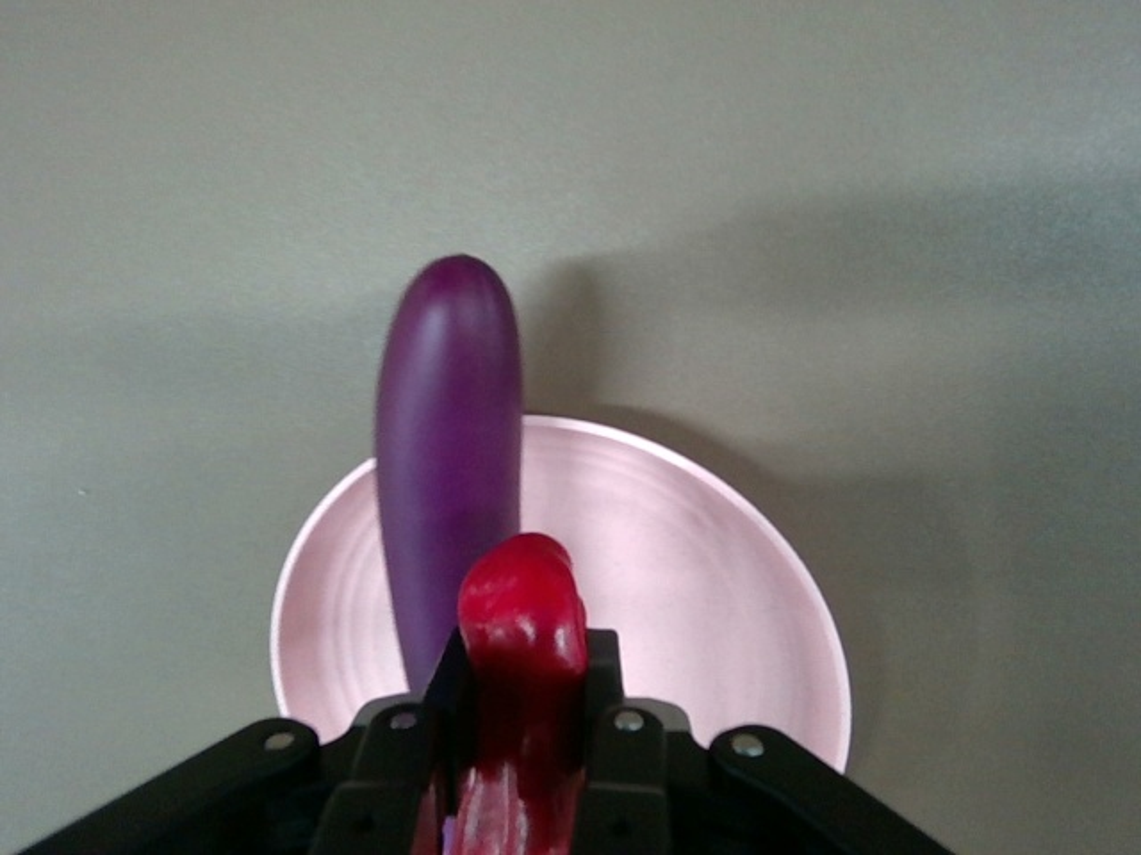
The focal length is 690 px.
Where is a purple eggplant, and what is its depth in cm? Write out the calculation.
Position in the image: (450, 392)
Edge pixels: (378, 473), (519, 473)
Span in pixels = 519 - 378 = 141 px
Actual span ≈ 3.8 cm
Distance from the camera = focal length × actual span / span in pixels = 690 × 3.8 / 141 = 18.6 cm
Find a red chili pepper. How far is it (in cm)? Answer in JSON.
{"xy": [521, 606], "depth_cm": 13.5}
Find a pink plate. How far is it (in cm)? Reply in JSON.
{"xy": [710, 601], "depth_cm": 23.1}
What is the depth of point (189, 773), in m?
0.10
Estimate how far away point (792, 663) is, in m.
0.22
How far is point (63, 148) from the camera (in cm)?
24.8
